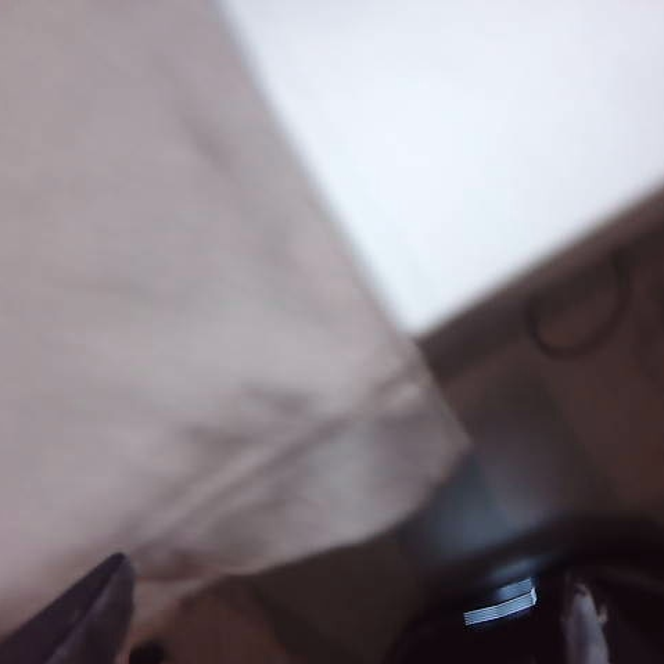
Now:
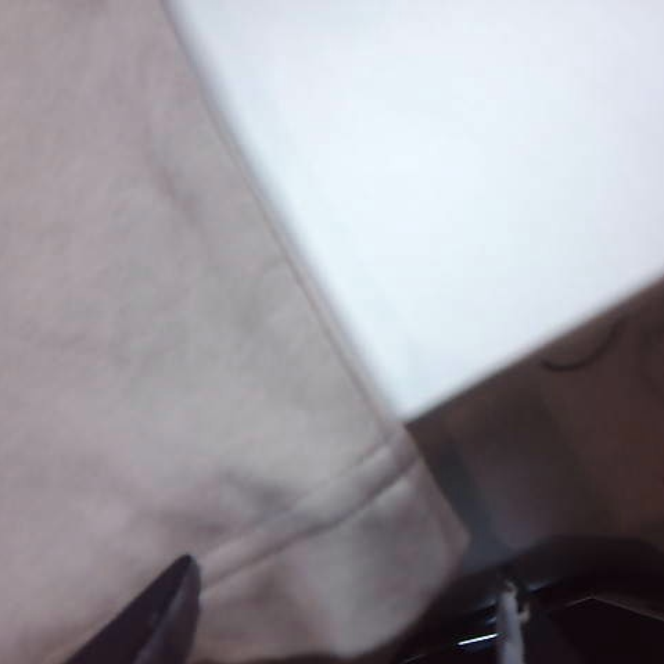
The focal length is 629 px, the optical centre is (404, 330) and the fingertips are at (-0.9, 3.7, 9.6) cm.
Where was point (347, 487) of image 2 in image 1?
[363, 391]
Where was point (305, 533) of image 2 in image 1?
[326, 436]
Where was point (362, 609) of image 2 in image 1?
[369, 497]
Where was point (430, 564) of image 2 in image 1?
[433, 457]
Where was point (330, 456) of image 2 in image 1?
[345, 363]
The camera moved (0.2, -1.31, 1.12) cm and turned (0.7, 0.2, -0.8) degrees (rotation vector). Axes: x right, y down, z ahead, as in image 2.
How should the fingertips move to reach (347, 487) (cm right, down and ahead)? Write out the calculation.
Match in image 1: (363, 391)
Lens distortion: small
With the camera's turn undone = (363, 391) rotated by (-0.7, -0.2, 0.8) degrees = (360, 398)
Shift in y = 398 - 487 = -89 px
Pixels from centre = 398 - 330 = 68 px
Depth = (focal length × move down - pixels from centre × move ahead) / shift = (629 × (-1.31) - 68 × 1.12) / (-89) = (-823.99 - 76.16) / (-89) = -900.15 / (-89) = 10.1 cm
Right of the camera = (x - centre x) × depth / focal length = (347 - 404) × 10.1 / 629 = -0.9 cm
Down from the camera = (y - centre y) × depth / focal length = (487 - 330) × 10.1 / 629 = 2.5 cm
From the fingertips = (right, down, depth) - fingertips = (-0.9, 2.5, 10.1) - (-0.9, 3.7, 9.6) = (0.0, -1.2, 0.5) cm
Between the fingers? maybe
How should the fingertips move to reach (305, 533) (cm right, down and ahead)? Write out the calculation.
Match in image 1: (326, 436)
Lens distortion: small
With the camera's turn undone = (326, 436) rotated by (-0.7, -0.2, 0.8) degrees = (322, 443)
Shift in y = 443 - 533 = -90 px
Pixels from centre = 443 - 330 = 113 px
Depth = (focal length × move down - pixels from centre × move ahead) / shift = (629 × (-1.31) - 113 × 1.12) / (-90) = (-823.99 - 126.56) / (-90) = -950.55 / (-90) = 10.6 cm
Right of the camera = (x - centre x) × depth / focal length = (305 - 404) × 10.6 / 629 = -1.7 cm
Down from the camera = (y - centre y) × depth / focal length = (533 - 330) × 10.6 / 629 = 3.4 cm
From the fingertips = (right, down, depth) - fingertips = (-1.7, 3.4, 10.6) - (-0.9, 3.7, 9.6) = (-0.8, -0.3, 1.0) cm
Between the fingers? maybe
